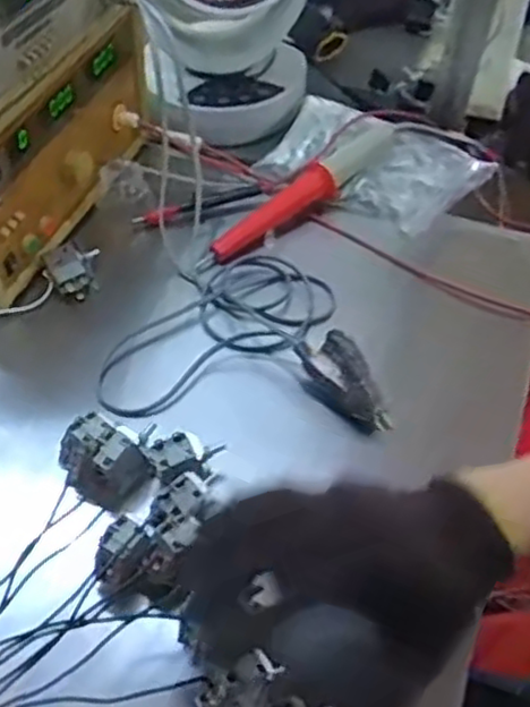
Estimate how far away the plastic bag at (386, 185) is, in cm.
83.6
